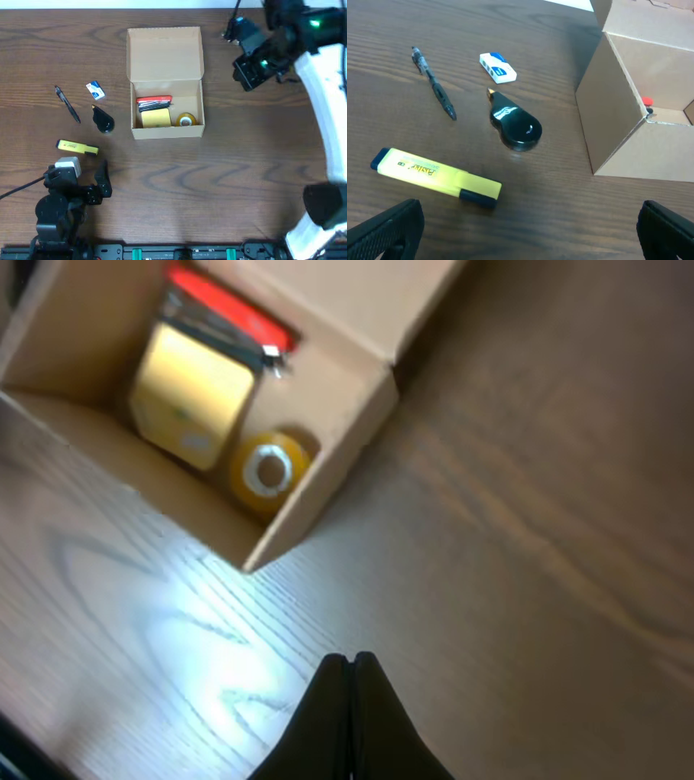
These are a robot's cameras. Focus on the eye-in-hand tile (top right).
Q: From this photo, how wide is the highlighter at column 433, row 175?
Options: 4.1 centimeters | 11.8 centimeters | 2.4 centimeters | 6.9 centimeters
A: 2.4 centimeters
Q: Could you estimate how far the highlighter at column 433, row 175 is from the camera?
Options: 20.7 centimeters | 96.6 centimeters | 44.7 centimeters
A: 20.7 centimeters
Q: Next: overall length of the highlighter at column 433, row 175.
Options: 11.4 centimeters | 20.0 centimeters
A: 11.4 centimeters
